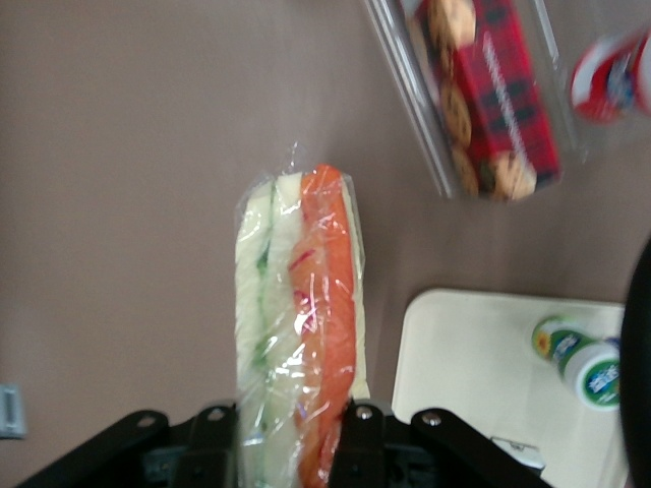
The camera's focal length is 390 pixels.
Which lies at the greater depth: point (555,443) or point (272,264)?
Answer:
Point (555,443)
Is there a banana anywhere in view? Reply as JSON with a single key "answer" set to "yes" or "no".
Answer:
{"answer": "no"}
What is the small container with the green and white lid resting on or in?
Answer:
The cream-coloured tray
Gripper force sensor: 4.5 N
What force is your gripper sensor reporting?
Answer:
4.5 N
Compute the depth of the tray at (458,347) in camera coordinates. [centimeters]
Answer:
40.6 cm
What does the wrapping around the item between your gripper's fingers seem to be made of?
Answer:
Clear plastic
